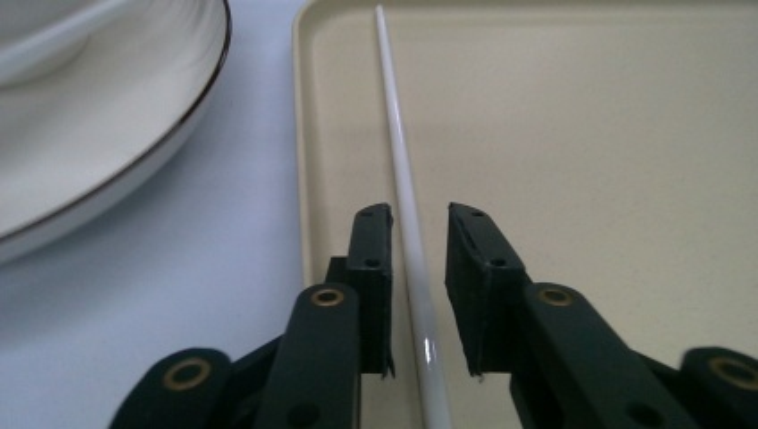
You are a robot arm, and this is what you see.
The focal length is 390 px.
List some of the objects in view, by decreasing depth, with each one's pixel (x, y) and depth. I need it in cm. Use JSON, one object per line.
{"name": "beige tray", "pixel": [614, 145], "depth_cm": 16.3}
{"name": "white plate", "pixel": [79, 138], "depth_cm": 14.0}
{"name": "white chopstick", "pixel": [431, 381], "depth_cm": 10.9}

